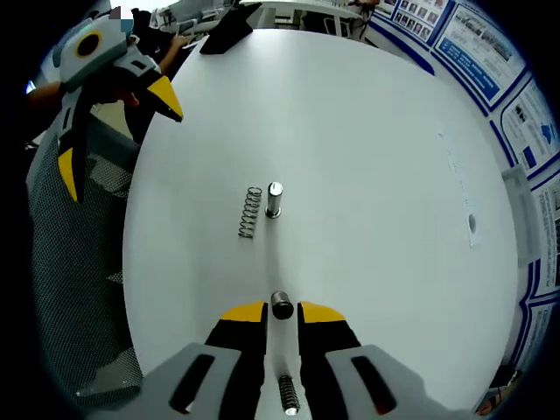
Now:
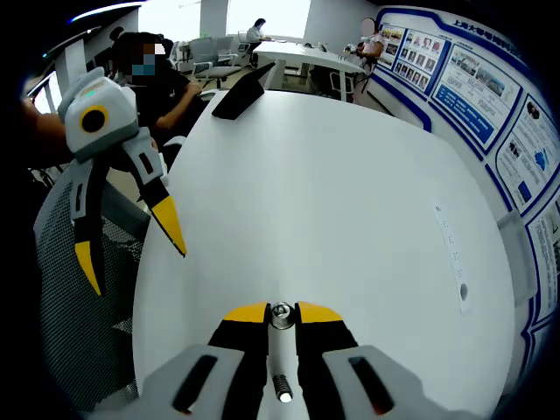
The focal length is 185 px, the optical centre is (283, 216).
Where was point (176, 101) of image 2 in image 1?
[161, 56]
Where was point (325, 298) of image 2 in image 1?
[328, 203]
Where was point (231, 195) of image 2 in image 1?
[221, 111]
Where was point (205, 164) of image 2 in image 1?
[194, 91]
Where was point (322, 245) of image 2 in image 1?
[320, 149]
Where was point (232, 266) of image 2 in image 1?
[223, 173]
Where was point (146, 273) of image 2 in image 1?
[135, 200]
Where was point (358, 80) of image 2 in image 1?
[355, 25]
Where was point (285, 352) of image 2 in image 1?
[286, 267]
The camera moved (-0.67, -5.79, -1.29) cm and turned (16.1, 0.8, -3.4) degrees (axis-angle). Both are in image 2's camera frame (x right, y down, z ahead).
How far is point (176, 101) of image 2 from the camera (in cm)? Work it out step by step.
Same point in image 1: (161, 56)
Lens distortion: too large to triangulate
Estimated depth ≈ 61.8 cm
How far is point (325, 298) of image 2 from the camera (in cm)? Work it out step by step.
Same point in image 1: (328, 203)
Lens distortion: too large to triangulate
Estimated depth ≈ 21.1 cm
